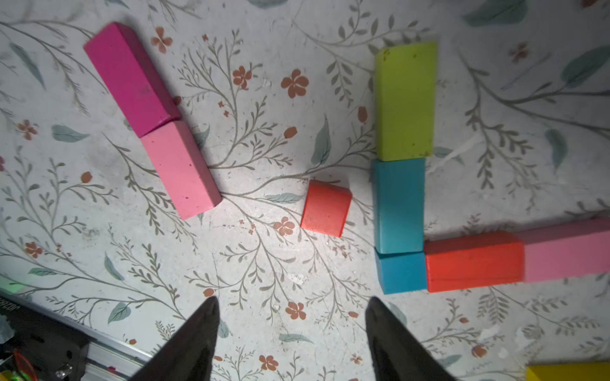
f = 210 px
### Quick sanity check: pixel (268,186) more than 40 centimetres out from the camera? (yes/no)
no

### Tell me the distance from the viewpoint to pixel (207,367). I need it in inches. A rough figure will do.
around 3 inches

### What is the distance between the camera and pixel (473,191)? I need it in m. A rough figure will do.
around 0.15 metres

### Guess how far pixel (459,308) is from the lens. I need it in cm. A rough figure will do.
around 17 centimetres

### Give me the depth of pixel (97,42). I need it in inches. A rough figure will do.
around 5 inches

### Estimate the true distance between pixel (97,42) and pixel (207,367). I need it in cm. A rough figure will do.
around 18 centimetres

